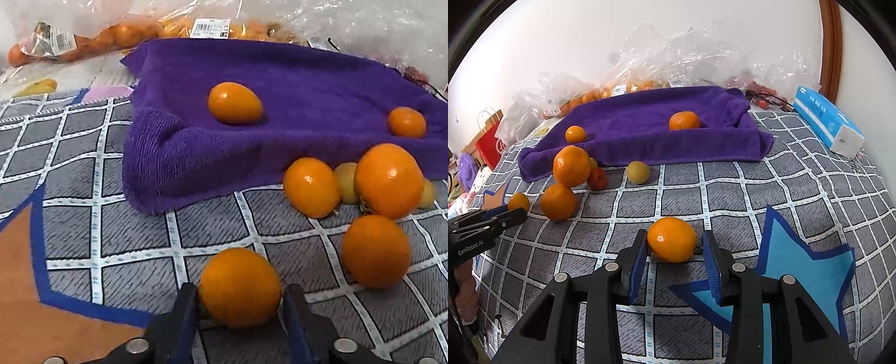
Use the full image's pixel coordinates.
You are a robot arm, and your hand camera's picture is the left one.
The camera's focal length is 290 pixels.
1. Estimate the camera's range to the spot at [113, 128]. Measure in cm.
20.3 cm.
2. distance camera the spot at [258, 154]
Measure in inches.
6.2 in.
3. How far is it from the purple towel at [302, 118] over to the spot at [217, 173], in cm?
13.1 cm.
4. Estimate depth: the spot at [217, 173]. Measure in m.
0.152 m.
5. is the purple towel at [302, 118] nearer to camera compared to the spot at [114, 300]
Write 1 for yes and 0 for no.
0
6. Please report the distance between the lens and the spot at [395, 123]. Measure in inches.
9.7 in.
